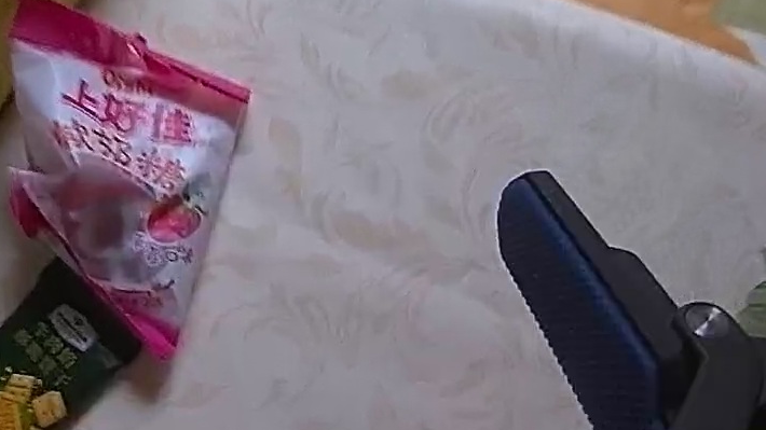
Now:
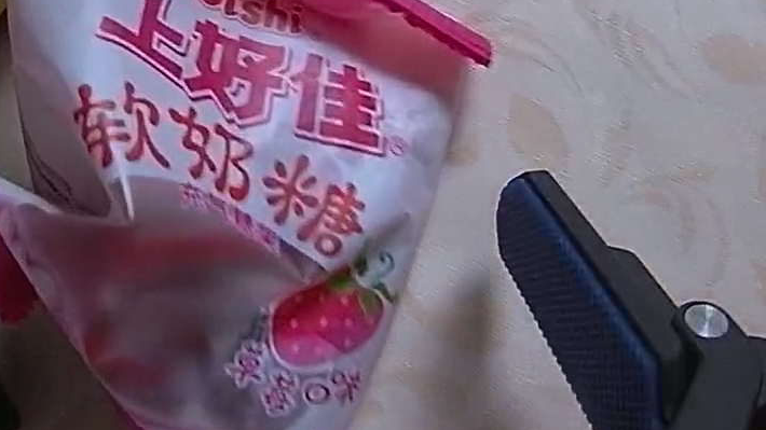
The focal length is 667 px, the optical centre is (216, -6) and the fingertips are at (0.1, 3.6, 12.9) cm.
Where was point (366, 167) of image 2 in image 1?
[185, 152]
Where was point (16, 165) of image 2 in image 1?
[23, 161]
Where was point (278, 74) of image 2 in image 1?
[142, 114]
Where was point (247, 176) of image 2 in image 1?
[128, 157]
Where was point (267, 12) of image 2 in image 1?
[136, 86]
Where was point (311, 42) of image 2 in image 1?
[158, 99]
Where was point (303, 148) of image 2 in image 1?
[155, 145]
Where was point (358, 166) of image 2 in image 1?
[181, 152]
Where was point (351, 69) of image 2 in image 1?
[178, 110]
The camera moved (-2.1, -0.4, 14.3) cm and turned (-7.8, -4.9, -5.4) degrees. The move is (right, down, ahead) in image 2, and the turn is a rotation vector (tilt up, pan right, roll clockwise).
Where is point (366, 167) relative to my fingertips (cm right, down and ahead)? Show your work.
In image 1: (185, 152)
Lens distortion: too large to triangulate
Depth ~ 11.2 cm
Right of the camera = (x - centre x) * depth / focal length = (366 - 216) * 11.2 / 667 = 2.5 cm
Down from the camera = (y - centre y) * depth / focal length = (167 - (-6)) * 11.2 / 667 = 2.9 cm
From the fingertips = (right, down, depth) - fingertips = (2.5, 2.9, 11.2) - (0.1, 3.6, 12.9) = (2.4, -0.7, -1.7) cm
Between the fingers? maybe
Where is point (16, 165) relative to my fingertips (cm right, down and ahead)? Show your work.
In image 1: (23, 161)
Lens distortion: too large to triangulate
Depth ~ 15.1 cm
Right of the camera ~ -4.8 cm
Down from the camera ~ 4.1 cm
From the fingertips = (right, down, depth) - fingertips = (-4.8, 4.1, 15.1) - (0.1, 3.6, 12.9) = (-4.9, 0.5, 2.2) cm
Between the fingers? no
